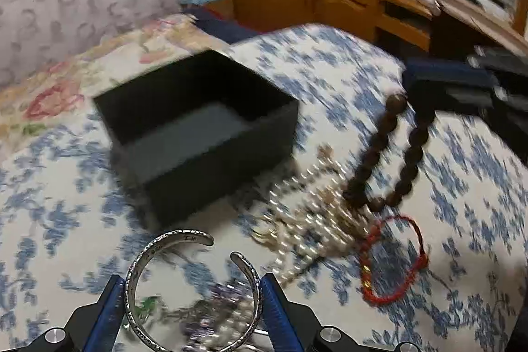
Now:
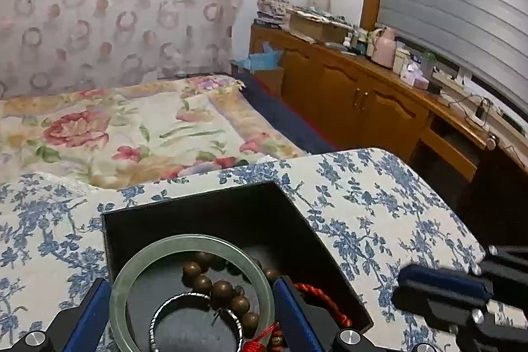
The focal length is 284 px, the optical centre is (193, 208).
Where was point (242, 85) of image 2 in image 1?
[194, 18]
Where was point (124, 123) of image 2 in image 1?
[93, 82]
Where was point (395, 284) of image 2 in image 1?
[342, 108]
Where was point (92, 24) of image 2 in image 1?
[36, 9]
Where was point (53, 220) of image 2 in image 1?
[56, 138]
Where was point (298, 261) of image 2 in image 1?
[243, 94]
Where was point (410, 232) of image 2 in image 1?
[351, 75]
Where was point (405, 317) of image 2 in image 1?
[358, 128]
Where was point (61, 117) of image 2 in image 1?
[36, 97]
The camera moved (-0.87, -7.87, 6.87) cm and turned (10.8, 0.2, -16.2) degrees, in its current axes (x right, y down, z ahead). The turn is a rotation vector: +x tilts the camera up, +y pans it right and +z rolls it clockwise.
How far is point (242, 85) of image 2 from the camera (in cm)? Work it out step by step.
Same point in image 1: (194, 18)
Lens distortion: too large to triangulate
Depth by eye ≈ 125.2 cm
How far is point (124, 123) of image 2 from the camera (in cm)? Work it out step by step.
Same point in image 1: (93, 82)
Lens distortion: too large to triangulate
Depth by eye ≈ 98.1 cm
